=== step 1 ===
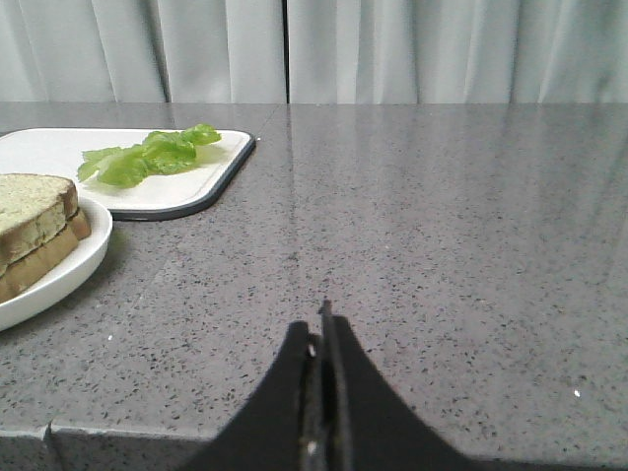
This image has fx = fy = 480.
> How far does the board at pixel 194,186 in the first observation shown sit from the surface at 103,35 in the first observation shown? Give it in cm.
About 44.8 centimetres
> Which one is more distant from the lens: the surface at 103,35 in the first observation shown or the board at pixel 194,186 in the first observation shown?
The surface at 103,35 in the first observation shown
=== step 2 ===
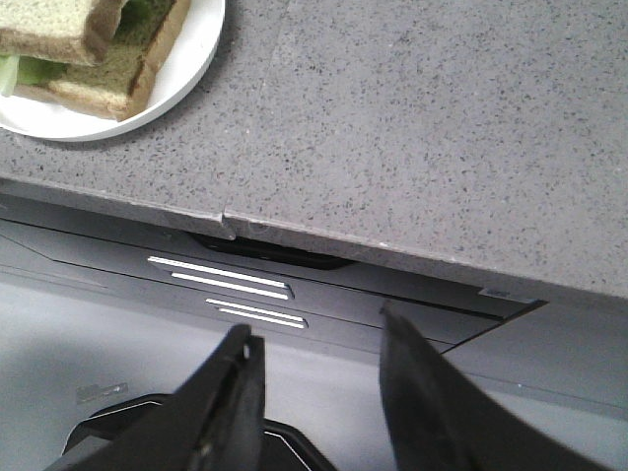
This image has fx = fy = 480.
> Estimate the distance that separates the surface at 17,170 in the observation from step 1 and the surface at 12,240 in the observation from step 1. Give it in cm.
About 23.2 centimetres
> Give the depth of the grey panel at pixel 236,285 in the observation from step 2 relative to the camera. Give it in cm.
About 60.4 centimetres
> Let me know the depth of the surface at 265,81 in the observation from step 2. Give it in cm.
About 31.7 centimetres
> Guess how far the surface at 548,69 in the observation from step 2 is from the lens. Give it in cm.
About 30.7 centimetres
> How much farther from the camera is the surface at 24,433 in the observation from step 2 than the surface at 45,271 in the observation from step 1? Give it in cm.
75.5 centimetres
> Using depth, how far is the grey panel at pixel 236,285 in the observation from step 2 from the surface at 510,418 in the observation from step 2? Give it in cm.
About 54.7 centimetres
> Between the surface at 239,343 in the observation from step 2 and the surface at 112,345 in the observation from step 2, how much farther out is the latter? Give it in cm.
About 101.1 centimetres
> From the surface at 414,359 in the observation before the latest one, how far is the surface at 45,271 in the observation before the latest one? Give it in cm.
About 23.0 centimetres
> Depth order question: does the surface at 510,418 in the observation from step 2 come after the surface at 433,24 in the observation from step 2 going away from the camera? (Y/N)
N
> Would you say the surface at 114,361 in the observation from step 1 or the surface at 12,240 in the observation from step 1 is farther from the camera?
The surface at 12,240 in the observation from step 1
